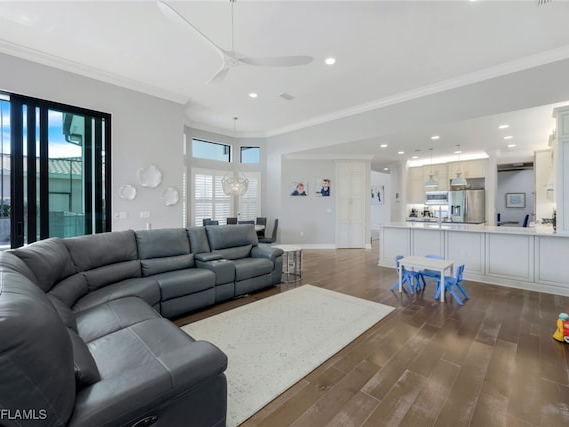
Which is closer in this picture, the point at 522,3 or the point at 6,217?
the point at 522,3

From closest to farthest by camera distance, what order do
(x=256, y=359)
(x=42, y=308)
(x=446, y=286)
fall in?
(x=42, y=308) → (x=256, y=359) → (x=446, y=286)

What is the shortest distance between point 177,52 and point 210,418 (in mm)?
4403

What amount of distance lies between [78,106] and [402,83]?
5446mm

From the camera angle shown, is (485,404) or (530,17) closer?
(485,404)

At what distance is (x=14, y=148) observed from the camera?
4051 millimetres

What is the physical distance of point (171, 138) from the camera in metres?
5.54

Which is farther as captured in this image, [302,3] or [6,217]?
[6,217]

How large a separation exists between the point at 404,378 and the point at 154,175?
5.10 metres

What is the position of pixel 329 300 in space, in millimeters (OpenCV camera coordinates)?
(645, 1226, 3768)

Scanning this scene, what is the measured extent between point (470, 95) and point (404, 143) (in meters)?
1.92

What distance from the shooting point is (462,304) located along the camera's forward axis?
350 centimetres

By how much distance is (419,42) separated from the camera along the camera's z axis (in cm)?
346

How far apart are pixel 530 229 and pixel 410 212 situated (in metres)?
5.03

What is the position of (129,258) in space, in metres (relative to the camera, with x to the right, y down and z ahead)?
(-1.91, 0.56, 3.44)

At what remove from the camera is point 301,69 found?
4.26m

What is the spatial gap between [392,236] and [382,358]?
3744 mm

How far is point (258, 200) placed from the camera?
8.57 m

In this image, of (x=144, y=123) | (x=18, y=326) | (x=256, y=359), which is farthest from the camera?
(x=144, y=123)

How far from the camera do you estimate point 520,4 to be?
2.76 metres

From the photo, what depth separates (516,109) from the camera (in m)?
3.94

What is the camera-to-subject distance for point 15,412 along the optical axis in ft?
3.01

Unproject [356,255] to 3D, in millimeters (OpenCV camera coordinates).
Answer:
(1914, 1107, 7002)
